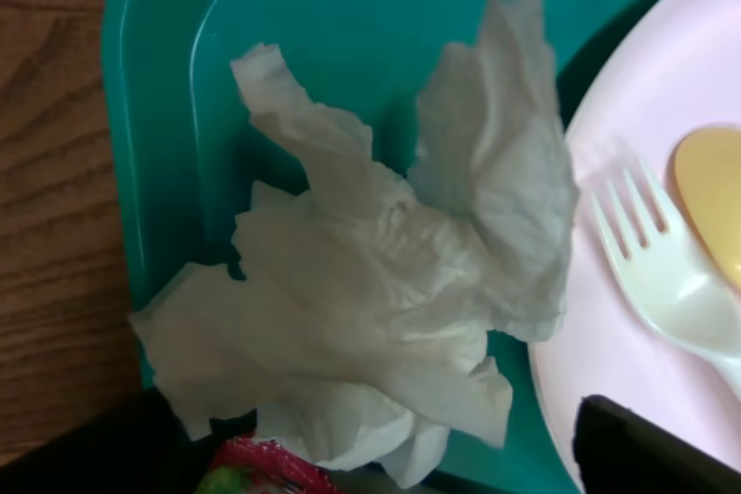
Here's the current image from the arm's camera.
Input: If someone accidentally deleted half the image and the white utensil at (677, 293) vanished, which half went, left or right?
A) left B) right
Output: B) right
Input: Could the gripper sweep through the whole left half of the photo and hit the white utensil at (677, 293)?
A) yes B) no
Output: B) no
